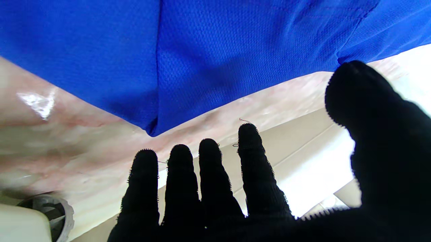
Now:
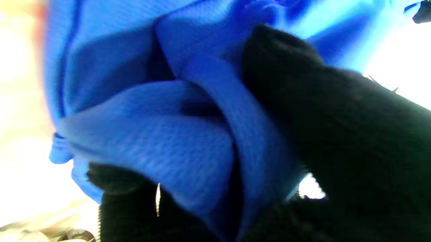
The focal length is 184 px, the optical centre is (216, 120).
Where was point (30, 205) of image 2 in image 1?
out of view
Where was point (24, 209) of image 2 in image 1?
out of view
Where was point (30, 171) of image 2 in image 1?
out of view
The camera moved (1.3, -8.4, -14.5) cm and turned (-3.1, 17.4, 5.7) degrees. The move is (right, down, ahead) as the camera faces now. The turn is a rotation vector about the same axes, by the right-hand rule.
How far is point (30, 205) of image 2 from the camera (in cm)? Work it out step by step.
Match in image 1: out of view, so can't triangulate
Estimated depth ≈ 13.8 cm
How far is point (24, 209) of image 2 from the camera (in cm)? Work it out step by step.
Match in image 1: out of view, so can't triangulate
Estimated depth ≈ 13.7 cm
